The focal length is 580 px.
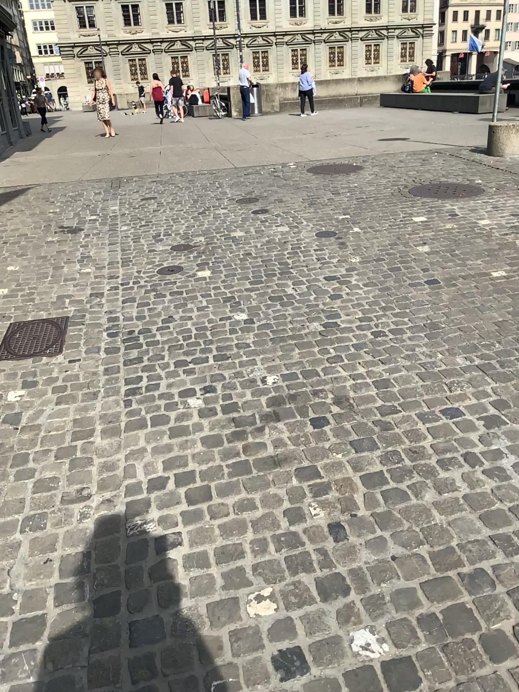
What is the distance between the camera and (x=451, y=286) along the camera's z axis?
12.1 ft

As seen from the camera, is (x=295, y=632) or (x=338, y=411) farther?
(x=338, y=411)

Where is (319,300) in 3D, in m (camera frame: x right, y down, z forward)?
(0.39, -0.24, 3.66)

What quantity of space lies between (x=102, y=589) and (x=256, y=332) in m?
1.79

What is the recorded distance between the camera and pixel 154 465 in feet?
7.61

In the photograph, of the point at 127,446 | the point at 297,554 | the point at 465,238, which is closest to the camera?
the point at 297,554

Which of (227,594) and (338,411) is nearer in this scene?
(227,594)

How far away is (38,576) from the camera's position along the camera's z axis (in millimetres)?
1857

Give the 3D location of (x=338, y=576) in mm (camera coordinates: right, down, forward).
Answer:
(245, 731, 1773)

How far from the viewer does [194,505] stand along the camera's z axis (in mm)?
2102

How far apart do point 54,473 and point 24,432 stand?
0.34 metres

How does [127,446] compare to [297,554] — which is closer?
[297,554]

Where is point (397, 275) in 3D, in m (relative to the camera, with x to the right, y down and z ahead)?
(0.95, -0.43, 3.92)

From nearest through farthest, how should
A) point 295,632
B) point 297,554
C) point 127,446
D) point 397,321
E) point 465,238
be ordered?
1. point 295,632
2. point 297,554
3. point 127,446
4. point 397,321
5. point 465,238

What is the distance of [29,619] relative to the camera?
1.72 metres

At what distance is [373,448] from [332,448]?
0.53ft

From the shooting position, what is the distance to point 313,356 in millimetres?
3014

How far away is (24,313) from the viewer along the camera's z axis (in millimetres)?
3717

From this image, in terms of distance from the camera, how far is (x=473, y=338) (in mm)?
3062

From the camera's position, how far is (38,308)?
3799mm

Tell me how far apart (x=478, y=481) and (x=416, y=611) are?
0.63 m

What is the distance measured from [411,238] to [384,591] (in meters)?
3.41

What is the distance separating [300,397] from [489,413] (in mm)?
825
